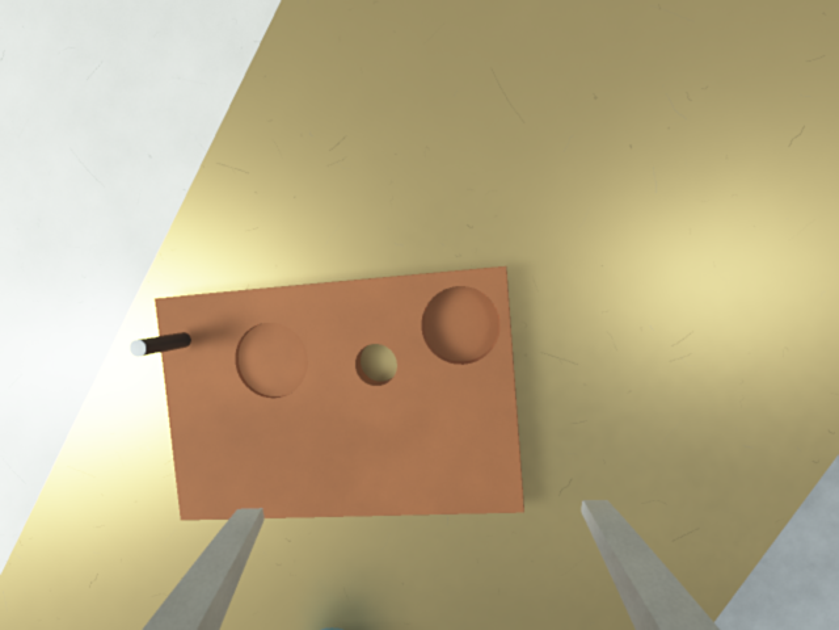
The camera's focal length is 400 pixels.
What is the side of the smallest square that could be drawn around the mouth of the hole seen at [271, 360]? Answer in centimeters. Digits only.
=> 4.2
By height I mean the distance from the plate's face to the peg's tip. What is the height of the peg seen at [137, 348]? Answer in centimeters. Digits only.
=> 3.3
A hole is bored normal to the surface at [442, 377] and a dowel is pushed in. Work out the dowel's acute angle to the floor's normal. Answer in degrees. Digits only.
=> 0
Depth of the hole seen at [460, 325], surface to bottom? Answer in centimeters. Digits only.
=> 0.9
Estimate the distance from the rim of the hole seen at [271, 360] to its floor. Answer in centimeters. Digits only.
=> 0.3
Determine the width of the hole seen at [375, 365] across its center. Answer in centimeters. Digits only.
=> 2.3
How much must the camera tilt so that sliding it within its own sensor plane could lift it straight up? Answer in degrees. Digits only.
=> 83
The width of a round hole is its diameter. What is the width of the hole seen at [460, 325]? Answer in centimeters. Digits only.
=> 4.1
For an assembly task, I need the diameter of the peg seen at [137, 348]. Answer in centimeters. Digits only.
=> 0.9
